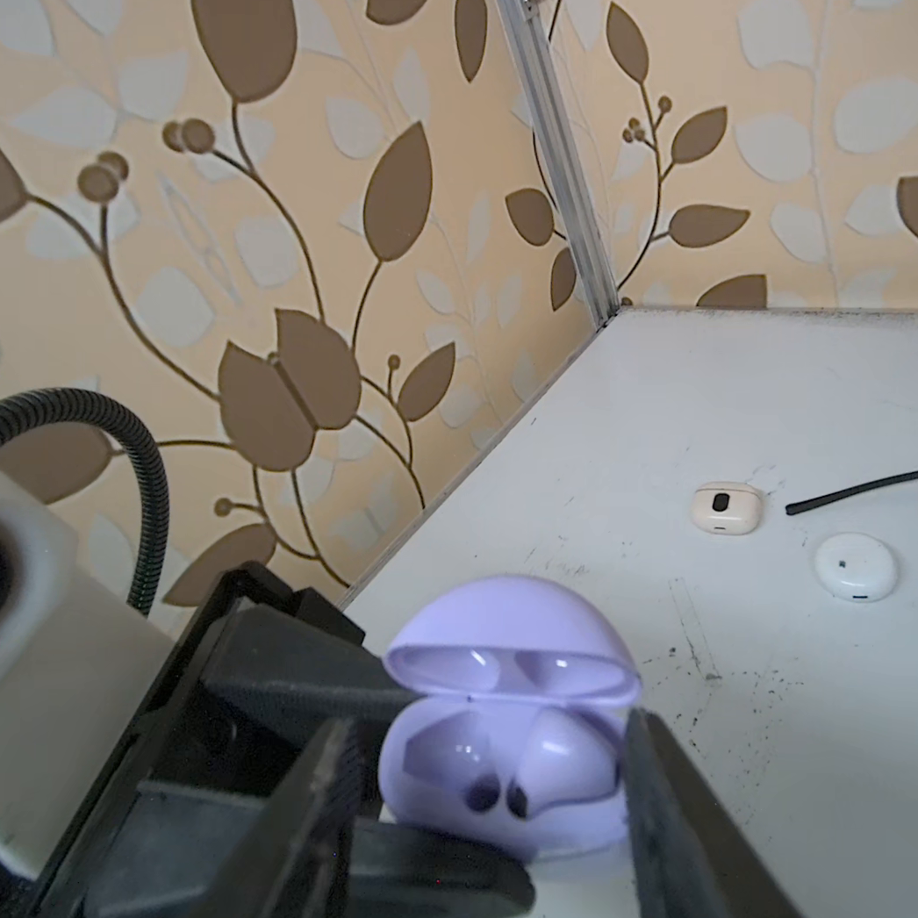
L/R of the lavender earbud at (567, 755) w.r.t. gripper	Right.
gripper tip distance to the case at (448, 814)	22 mm.
